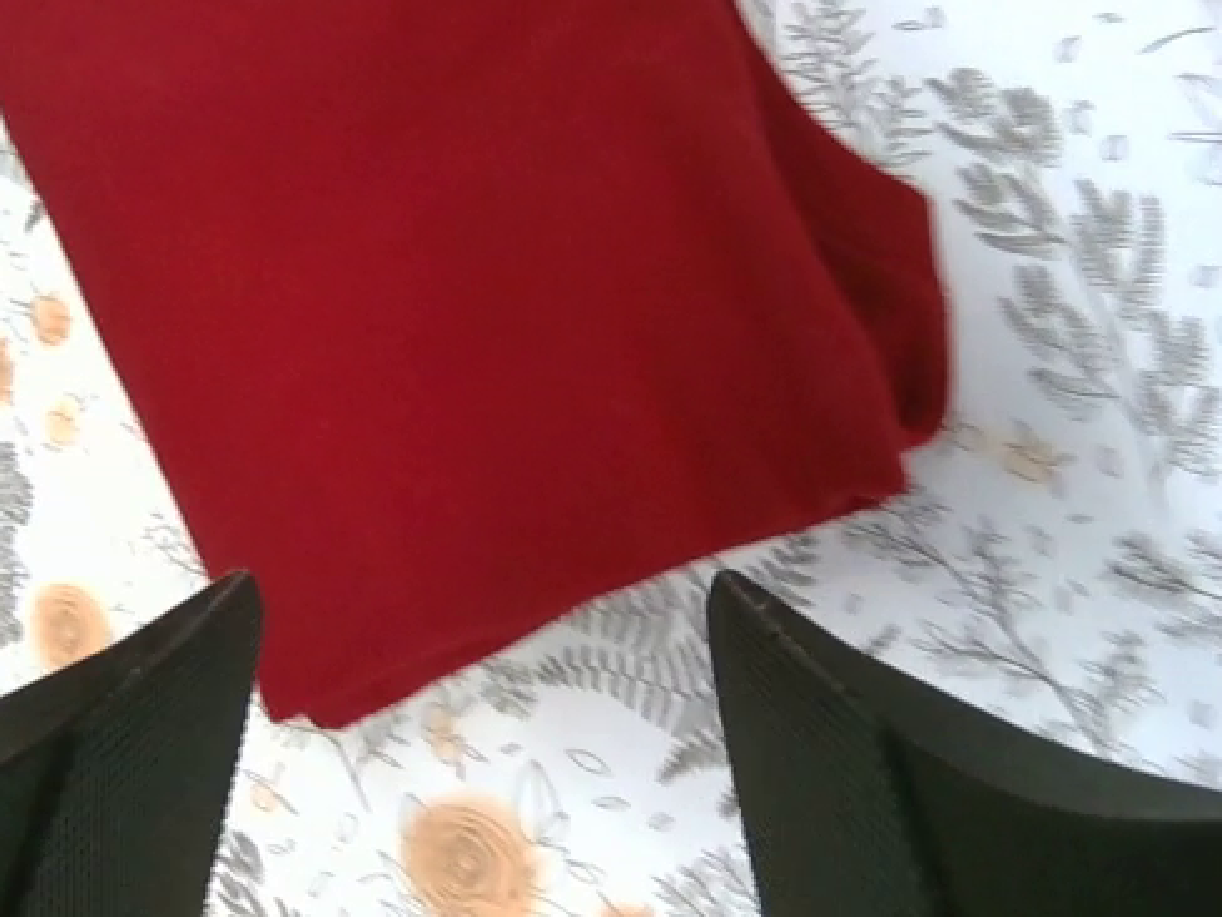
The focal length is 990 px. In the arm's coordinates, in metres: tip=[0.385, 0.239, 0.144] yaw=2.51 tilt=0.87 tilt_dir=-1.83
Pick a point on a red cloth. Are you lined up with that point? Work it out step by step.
Red cloth: at (504, 311)
Going straight down, the gripper lands at: (667, 506)
Offset right in the picture: about -0.046 m
Offset up in the picture: about 0.051 m
Picture right, in the arm's axes = (cos(yaw), sin(yaw)) = (cos(2.51), sin(2.51)) = (-0.807, 0.590)
Picture up, in the arm's axes = (-sin(yaw), cos(yaw)) = (-0.590, -0.807)
Move = offset right * picture right + offset up * picture up = -0.046 * (-0.807, 0.590) + 0.051 * (-0.590, -0.807) = (0.007, -0.068) m
Target = tip + move = (0.385, 0.239) + (0.007, -0.068) = (0.392, 0.171) m
Distance to move = sqrt(0.007^2 + (-0.068)^2) = 0.068 m
Lined up (within 0.02 m)? 0.068 >= 0.02, so no
